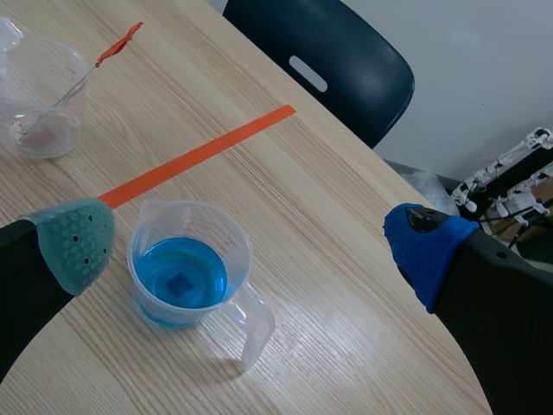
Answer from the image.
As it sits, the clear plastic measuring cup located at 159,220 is 87 mm tall.
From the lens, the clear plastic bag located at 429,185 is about 1783 mm away.
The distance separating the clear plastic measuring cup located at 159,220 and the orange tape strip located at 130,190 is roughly 105 mm.
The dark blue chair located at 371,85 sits 643 mm from the camera.
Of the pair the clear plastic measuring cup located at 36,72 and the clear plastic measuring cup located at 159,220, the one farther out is the clear plastic measuring cup located at 36,72.
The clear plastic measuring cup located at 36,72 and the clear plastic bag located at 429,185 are 1775 mm apart.
